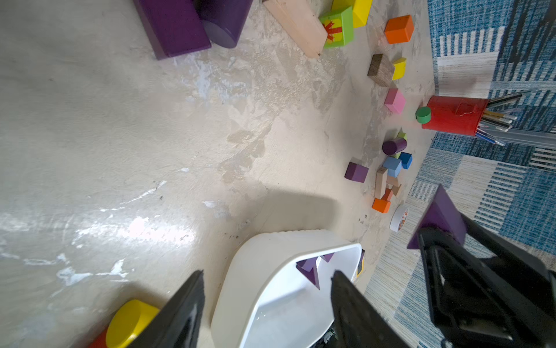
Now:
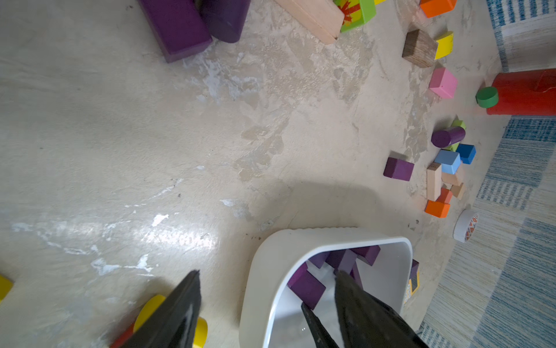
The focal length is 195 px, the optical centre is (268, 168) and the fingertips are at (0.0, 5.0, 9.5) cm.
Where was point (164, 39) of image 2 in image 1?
[160, 37]
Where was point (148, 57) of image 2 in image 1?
[136, 52]
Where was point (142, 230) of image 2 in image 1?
[118, 235]
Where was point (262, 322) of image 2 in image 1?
[241, 322]
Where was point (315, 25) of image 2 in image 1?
[303, 40]
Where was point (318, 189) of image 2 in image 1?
[292, 190]
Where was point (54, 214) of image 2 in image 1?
[12, 221]
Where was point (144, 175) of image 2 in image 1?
[124, 178]
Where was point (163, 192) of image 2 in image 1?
[144, 195]
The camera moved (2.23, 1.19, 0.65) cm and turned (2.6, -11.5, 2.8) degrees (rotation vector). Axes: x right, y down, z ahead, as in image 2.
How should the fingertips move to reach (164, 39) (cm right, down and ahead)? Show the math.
Match in image 1: (160, 37)
Lens distortion: small
With the camera's turn undone = (160, 37) rotated by (-2.6, 11.5, -2.8) degrees = (203, 64)
Disparity in x = 203 - 164 = 39 px
Pixels from centre = 203 - 268 = -65 px
Depth = (focal length * move right - pixels from centre * move ahead) / disparity = (195 * 2.23 - (-65) * 0.65) / 39 = (434.85 - (-42.25)) / 39 = 477.1 / 39 = 12.2 cm
Right of the camera ≈ -6.5 cm
Down from the camera ≈ -7.6 cm
Offset = (right, down, depth) - fingertips = (-6.5, -7.6, 12.2) - (0.0, 5.0, 9.5) = (-6.5, -12.6, 2.7) cm
Would closing now pinch that exact spot? no
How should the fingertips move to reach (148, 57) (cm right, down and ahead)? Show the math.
Match in image 1: (136, 52)
Lens distortion: small
With the camera's turn undone = (136, 52) rotated by (-2.6, 11.5, -2.8) degrees = (185, 80)
Disparity in x = 185 - 148 = 37 px
Pixels from centre = 185 - 268 = -83 px
Depth = (focal length * move right - pixels from centre * move ahead) / disparity = (195 * 2.23 - (-83) * 0.65) / 37 = (434.85 - (-53.95)) / 37 = 488.8 / 37 = 13.2 cm
Right of the camera ≈ -8.1 cm
Down from the camera ≈ -7.0 cm
Offset = (right, down, depth) - fingertips = (-8.1, -7.0, 13.2) - (0.0, 5.0, 9.5) = (-8.1, -12.0, 3.7) cm
Would closing now pinch that exact spot? no
